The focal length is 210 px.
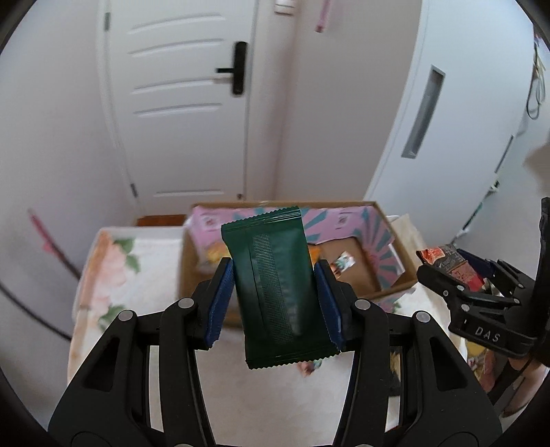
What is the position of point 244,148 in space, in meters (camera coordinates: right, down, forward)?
(-0.170, -0.340, 1.133)

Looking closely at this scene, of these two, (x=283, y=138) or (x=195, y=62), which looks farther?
(x=283, y=138)

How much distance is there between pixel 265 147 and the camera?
115.3 centimetres

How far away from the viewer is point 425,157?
37.1 cm

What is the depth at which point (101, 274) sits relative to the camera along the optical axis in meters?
0.28

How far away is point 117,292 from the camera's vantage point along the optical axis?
10.58 inches

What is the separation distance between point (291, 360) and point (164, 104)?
3.704 feet

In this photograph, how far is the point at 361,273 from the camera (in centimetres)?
35.1

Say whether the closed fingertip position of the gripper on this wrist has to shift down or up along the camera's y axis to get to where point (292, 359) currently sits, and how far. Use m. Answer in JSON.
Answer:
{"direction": "down", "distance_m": 0.043}

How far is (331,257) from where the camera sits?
37.3cm

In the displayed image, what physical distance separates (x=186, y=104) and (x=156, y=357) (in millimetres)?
1036

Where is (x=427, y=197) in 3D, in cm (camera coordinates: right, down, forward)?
(41.8, -3.6, 47.7)

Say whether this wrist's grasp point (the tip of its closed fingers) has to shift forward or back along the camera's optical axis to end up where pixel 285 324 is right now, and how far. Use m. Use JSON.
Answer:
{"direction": "back", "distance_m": 0.031}

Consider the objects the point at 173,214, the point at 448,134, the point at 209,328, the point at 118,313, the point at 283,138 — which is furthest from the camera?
the point at 173,214

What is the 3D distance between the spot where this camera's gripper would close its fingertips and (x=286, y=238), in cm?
2.1

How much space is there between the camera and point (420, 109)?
0.937 ft

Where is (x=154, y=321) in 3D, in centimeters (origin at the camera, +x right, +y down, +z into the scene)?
(-4.7, 4.3, 6.4)

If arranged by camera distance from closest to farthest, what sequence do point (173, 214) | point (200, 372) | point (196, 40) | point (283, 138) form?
point (200, 372), point (196, 40), point (283, 138), point (173, 214)

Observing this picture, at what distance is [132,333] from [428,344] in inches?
4.01

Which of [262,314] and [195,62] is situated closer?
[262,314]

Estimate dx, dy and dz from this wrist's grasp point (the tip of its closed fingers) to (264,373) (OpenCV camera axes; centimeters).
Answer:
(-1.5, 18.7, 9.3)

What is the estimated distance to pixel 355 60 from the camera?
1.206ft

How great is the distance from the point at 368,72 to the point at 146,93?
99.2cm

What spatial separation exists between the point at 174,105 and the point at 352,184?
36.28 inches

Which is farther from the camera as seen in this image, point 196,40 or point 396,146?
point 196,40

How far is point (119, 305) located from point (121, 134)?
40.98 inches

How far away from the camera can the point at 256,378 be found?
217mm
